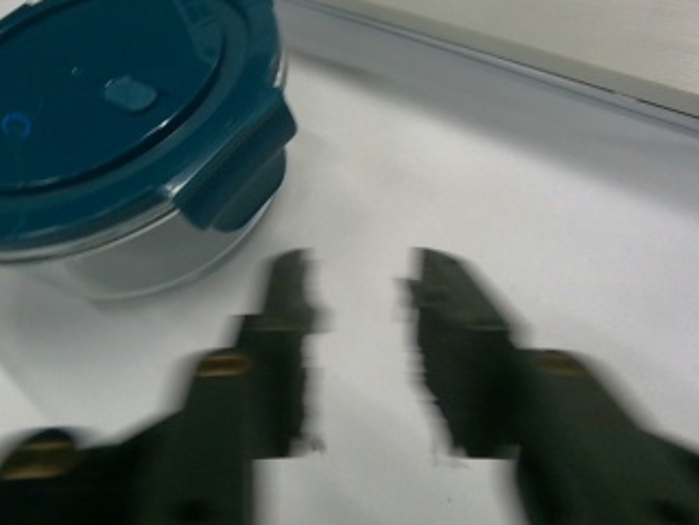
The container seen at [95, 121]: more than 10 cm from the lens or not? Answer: Yes.
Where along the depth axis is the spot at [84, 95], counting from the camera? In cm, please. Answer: 15.4 cm.
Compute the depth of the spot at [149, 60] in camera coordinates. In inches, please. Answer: 6.3 in.
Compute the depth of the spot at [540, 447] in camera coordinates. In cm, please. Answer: 6.4 cm.
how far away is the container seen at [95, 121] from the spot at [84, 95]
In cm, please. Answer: 1.6 cm.
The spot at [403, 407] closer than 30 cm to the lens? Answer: Yes.
